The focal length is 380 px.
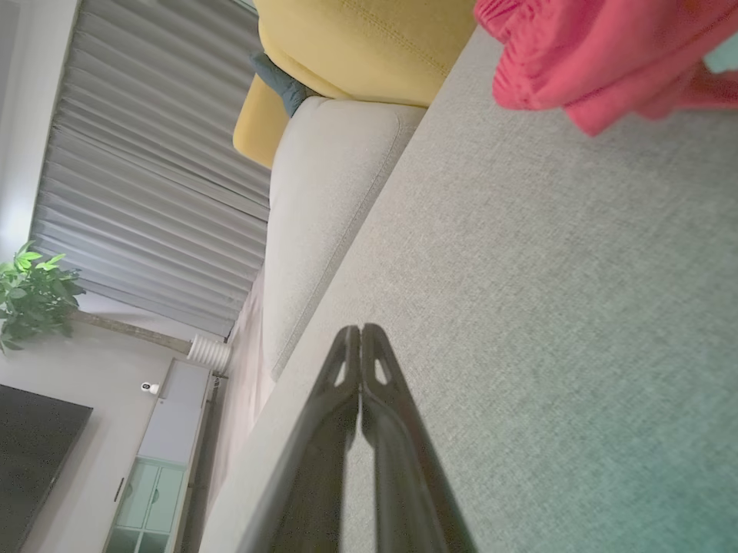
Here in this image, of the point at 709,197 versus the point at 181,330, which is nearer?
the point at 709,197

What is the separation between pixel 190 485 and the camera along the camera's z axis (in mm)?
2232

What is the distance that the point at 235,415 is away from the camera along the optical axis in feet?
7.734

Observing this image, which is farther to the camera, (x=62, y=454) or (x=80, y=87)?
(x=80, y=87)

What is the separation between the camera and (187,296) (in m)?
3.882

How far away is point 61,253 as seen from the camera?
348.4cm

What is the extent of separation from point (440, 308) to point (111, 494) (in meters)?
2.886

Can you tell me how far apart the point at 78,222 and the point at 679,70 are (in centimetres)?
433.9

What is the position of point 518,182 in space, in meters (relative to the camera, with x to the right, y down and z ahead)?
(0.074, -0.046, 0.194)

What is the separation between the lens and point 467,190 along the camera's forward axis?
0.230 meters

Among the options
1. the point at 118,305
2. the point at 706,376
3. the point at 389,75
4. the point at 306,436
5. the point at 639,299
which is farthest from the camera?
the point at 118,305

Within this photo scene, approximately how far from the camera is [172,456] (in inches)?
90.84

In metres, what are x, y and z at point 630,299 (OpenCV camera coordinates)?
(0.087, 0.008, 0.127)

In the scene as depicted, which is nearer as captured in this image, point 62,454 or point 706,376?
point 706,376

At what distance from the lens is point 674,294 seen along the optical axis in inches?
4.60

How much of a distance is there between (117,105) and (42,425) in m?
2.537

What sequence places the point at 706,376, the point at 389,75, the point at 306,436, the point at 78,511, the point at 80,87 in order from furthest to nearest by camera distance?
the point at 80,87 > the point at 78,511 > the point at 389,75 > the point at 706,376 > the point at 306,436

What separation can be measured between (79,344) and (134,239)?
1085 millimetres

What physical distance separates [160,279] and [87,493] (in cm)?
213.4

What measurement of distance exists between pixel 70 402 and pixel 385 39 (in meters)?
3.232

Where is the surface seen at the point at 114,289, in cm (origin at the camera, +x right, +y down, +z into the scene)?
(-255.9, 12.5, 371.3)

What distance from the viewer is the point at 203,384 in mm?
3012

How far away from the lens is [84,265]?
11.706 feet
